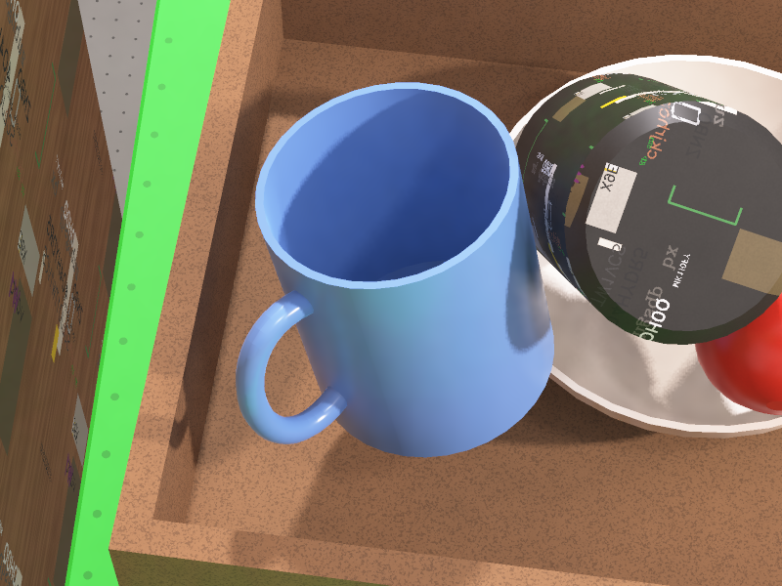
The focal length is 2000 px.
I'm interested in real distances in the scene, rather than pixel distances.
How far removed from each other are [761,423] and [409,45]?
0.258 meters

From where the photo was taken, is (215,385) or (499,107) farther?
(499,107)

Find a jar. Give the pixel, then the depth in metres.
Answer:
(656, 205), 0.665 metres

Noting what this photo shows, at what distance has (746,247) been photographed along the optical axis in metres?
0.671

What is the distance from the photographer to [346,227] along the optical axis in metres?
0.758

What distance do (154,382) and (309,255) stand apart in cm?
7.4

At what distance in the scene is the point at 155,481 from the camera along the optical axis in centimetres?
72.3

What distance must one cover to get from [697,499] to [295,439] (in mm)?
180

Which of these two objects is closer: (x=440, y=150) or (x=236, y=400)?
(x=440, y=150)

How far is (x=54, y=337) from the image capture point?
4.565ft

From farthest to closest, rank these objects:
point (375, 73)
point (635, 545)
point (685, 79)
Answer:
point (375, 73) → point (685, 79) → point (635, 545)

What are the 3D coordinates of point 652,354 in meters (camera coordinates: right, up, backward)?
(0.108, -0.025, -0.829)

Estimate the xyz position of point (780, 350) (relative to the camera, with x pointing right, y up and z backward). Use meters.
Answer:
(0.140, -0.021, -0.720)

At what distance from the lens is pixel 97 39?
5.895 ft

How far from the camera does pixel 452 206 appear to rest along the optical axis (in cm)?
75.9

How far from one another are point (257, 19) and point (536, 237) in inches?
6.54

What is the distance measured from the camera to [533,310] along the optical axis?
716 mm

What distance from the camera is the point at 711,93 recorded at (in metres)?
0.850
